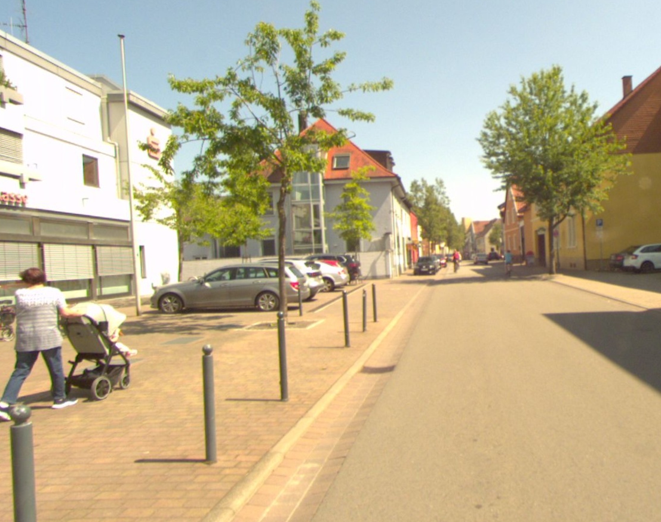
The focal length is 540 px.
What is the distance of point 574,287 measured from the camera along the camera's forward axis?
2028 cm

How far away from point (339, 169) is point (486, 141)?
44.1 ft

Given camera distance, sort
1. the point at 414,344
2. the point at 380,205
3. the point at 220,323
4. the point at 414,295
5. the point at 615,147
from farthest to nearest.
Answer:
the point at 380,205 → the point at 615,147 → the point at 414,295 → the point at 220,323 → the point at 414,344

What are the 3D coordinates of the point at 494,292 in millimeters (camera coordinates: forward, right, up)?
(19814, 6312, -1215)

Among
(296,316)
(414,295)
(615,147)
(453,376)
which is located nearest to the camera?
(453,376)

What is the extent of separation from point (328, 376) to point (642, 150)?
29.3 meters

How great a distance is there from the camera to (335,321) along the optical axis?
14629mm

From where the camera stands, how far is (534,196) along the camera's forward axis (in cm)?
2867

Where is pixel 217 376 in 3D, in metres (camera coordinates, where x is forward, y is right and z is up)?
(8.66, -1.53, -1.70)

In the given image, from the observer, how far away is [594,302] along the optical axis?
48.6ft

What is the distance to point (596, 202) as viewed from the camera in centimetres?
2993

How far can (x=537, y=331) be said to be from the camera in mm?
10204

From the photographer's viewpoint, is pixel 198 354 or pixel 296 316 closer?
pixel 198 354

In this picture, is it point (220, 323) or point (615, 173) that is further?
point (615, 173)

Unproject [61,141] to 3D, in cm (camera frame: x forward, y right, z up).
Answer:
(2435, -994, 465)

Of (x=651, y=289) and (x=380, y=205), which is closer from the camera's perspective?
(x=651, y=289)

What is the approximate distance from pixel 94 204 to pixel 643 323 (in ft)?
72.5

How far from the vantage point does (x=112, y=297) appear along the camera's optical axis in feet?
86.6

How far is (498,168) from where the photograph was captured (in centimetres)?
2781

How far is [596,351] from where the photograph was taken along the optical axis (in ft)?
25.9

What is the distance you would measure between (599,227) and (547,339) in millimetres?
23330

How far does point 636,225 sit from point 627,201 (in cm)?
157

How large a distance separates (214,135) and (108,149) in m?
16.7
